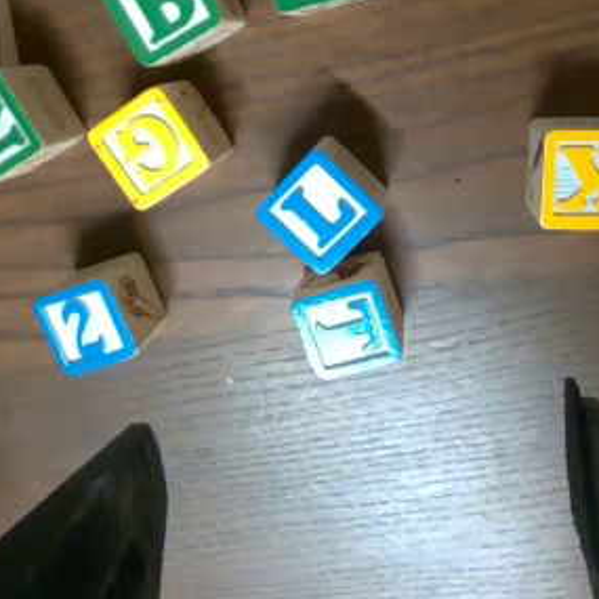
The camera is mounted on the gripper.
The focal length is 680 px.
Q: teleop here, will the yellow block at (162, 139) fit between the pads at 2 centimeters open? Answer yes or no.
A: no
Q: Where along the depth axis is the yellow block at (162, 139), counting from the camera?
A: 21.2 centimeters.
